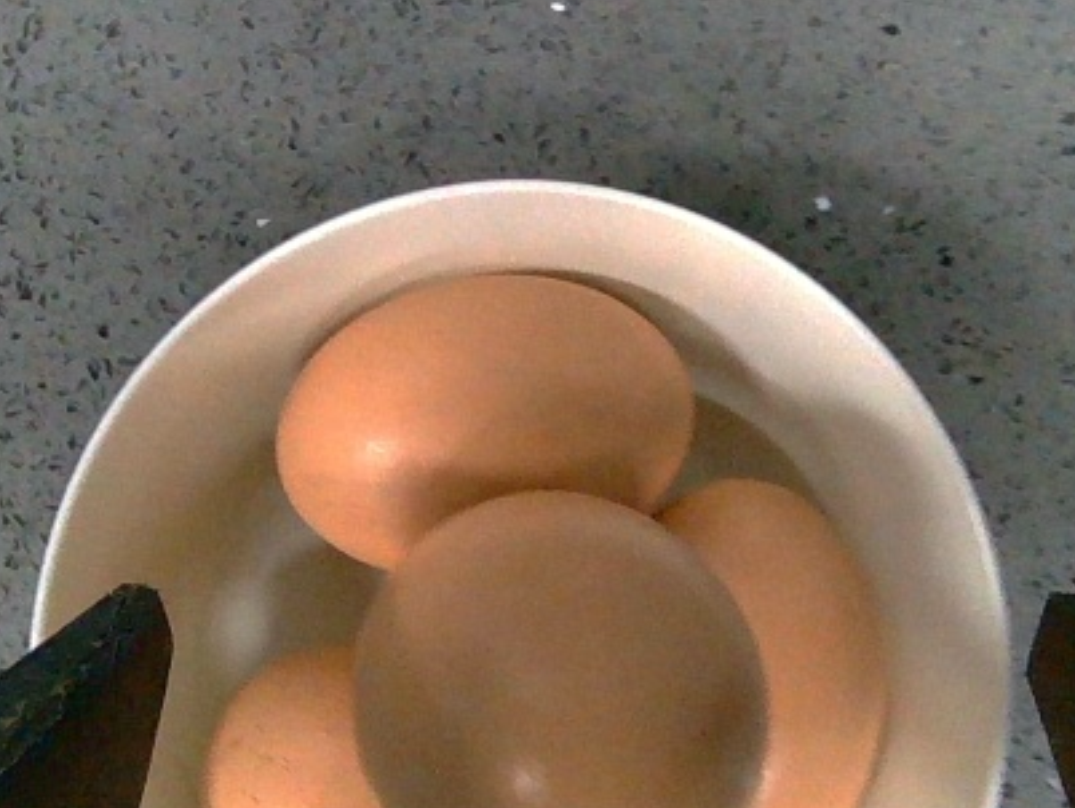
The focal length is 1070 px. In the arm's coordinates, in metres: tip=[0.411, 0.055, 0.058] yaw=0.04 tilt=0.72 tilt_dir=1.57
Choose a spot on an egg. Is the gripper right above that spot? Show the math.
Egg: at (474, 389)
Going straight down, the gripper lands at: (579, 621)
Gap right in the image ≈ -0.010 m
Gap up in the image ≈ 0.027 m
Image right, in the arm's axes = (cos(yaw), sin(yaw)) = (cos(0.04), sin(0.04)) = (0.999, 0.040)
Image up, in the arm's axes = (-sin(yaw), cos(yaw)) = (-0.040, 0.999)
Move = gap right × image right + gap up × image up = -0.010 × (0.999, 0.040) + 0.027 × (-0.040, 0.999) = (-0.011, 0.027) m
New position = tip + move = (0.411, 0.055) + (-0.011, 0.027) = (0.400, 0.082) m
Length of the move = √((-0.011)² + 0.027²) = 0.029 m
Lined up (within 0.02 m)? 0.029 ≥ 0.02, so no
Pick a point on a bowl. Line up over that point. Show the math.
Bowl: at (177, 509)
Going straight down, the gripper lands at: (579, 621)
Gap right in the image ≈ -0.049 m
Gap up in the image ≈ 0.013 m
Image right, in the arm's axes = (cos(yaw), sin(yaw)) = (cos(0.04), sin(0.04)) = (0.999, 0.040)
Image up, in the arm's axes = (-sin(yaw), cos(yaw)) = (-0.040, 0.999)
Move = gap right × image right + gap up × image up = -0.049 × (0.999, 0.040) + 0.013 × (-0.040, 0.999) = (-0.049, 0.011) m
New position = tip + move = (0.411, 0.055) + (-0.049, 0.011) = (0.362, 0.066) m
Length of the move = √((-0.049)² + 0.011²) = 0.050 m
Lined up before the move (within 0.02 m)? 0.050 ≥ 0.02, so no
